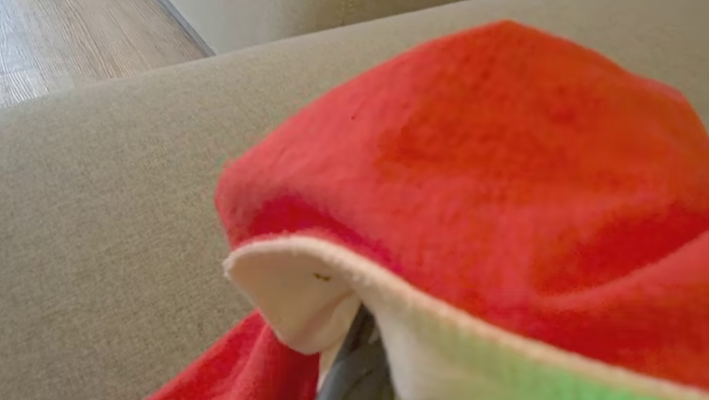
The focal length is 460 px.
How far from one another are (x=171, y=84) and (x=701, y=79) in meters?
0.385

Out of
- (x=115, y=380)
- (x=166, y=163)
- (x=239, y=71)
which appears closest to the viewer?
(x=115, y=380)

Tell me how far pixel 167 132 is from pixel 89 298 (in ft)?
0.345

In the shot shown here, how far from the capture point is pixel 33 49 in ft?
3.288

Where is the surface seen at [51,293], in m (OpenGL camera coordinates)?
(-0.124, -0.039, -0.204)

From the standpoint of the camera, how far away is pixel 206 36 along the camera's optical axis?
800 mm

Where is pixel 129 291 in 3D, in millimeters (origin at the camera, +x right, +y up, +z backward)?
(-92, -38, -202)

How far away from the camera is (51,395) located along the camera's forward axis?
0.575 feet

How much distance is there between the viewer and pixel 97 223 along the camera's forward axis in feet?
0.748

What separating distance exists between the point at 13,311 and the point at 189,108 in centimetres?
13.9

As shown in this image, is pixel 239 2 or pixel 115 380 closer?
pixel 115 380

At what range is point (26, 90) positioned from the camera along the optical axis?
908mm

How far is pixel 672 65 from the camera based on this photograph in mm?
345

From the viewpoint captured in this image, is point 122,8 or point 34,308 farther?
point 122,8

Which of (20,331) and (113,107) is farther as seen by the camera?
(113,107)

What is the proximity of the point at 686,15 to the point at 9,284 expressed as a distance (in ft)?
1.805

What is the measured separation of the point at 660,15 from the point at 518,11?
0.147 meters

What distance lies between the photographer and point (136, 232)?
0.223 meters

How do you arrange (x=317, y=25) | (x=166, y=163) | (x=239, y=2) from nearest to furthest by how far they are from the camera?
(x=166, y=163) → (x=317, y=25) → (x=239, y=2)

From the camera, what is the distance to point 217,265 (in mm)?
207

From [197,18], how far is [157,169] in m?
0.652

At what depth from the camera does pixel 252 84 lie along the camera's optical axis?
306 mm

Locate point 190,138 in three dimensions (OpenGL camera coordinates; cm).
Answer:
(-8.9, 3.4, -26.8)
